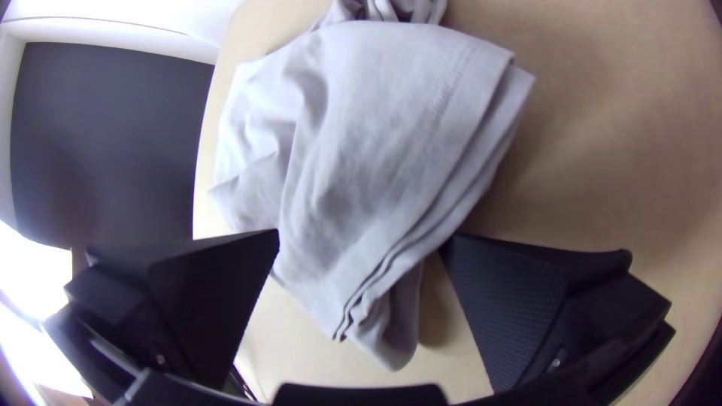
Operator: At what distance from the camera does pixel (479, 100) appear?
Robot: 7.8 cm
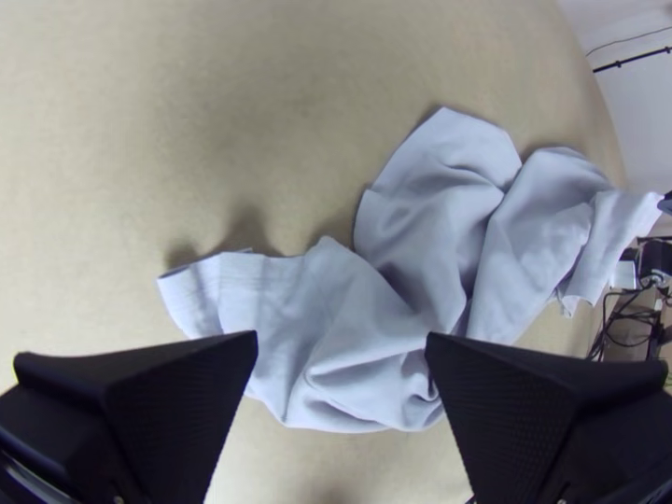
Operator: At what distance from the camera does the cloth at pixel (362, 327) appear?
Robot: 14.3 cm
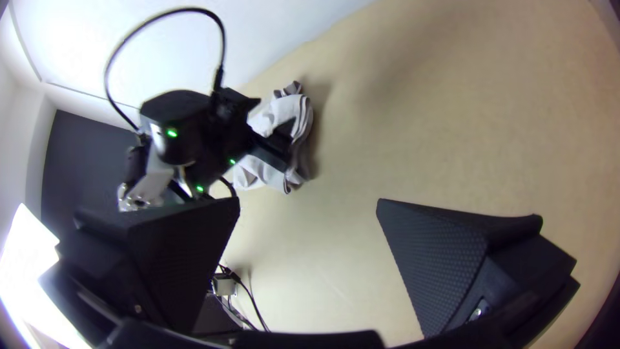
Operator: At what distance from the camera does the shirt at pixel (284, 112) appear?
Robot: 46.4 cm
